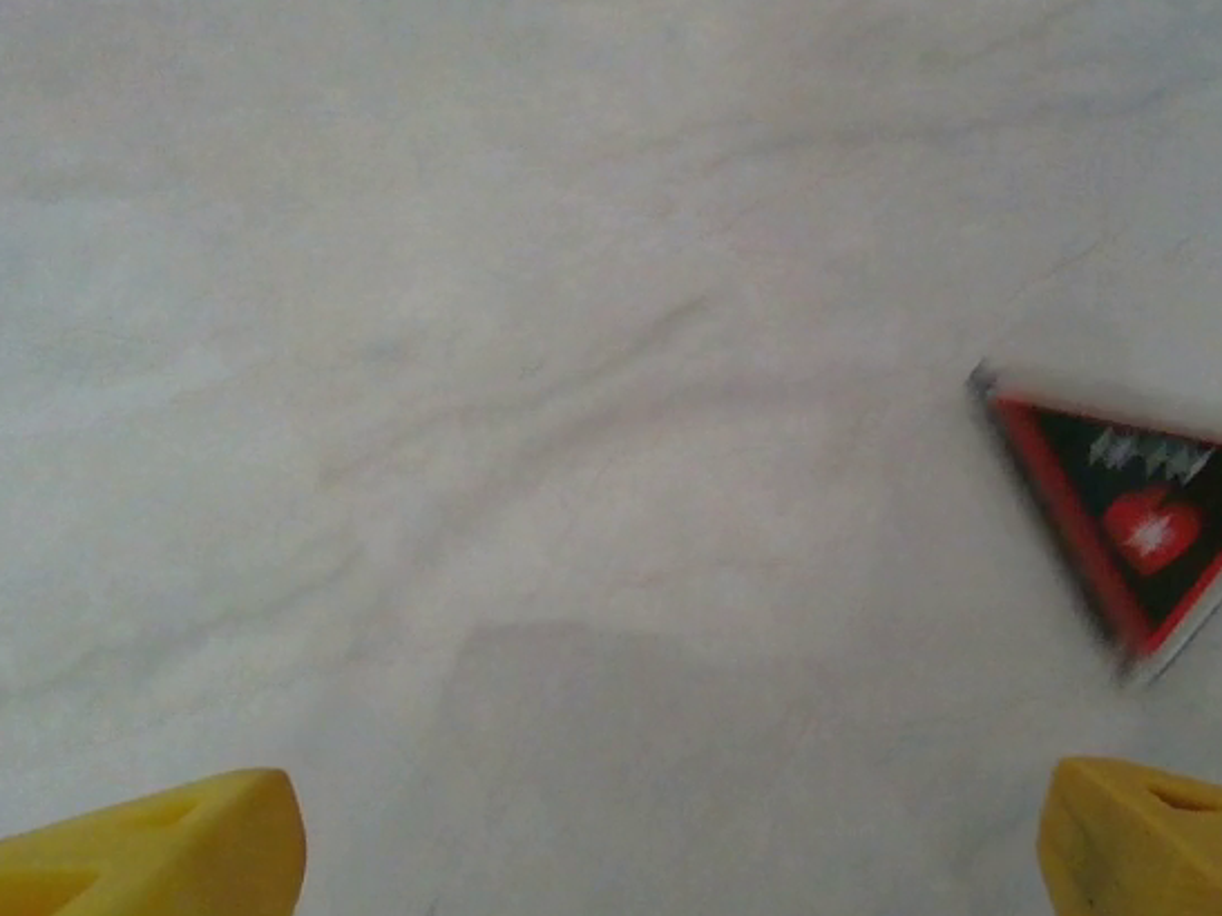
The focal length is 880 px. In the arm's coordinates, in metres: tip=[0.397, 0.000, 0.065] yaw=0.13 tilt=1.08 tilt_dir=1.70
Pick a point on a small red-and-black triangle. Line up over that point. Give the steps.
Small red-and-black triangle: at (1153, 514)
Going straight down, the gripper lands at: (666, 904)
Error right in the picture ~ 0.090 m
Error up in the picture ~ 0.064 m
Picture right, in the arm's axes = (cos(yaw), sin(yaw)) = (cos(0.13), sin(0.13)) = (0.992, 0.130)
Picture up, in the arm's axes = (-sin(yaw), cos(yaw)) = (-0.130, 0.992)
Move = error right * picture right + error up * picture up = 0.090 * (0.992, 0.130) + 0.064 * (-0.130, 0.992) = (0.081, 0.075) m
Target = tip + move = (0.397, 0.000) + (0.081, 0.075) = (0.478, 0.075) m
Distance to move = sqrt(0.081**2 + 0.075**2) = 0.110 m
Lined up to begin with (within 0.02 m)? 0.110 >= 0.02, so no
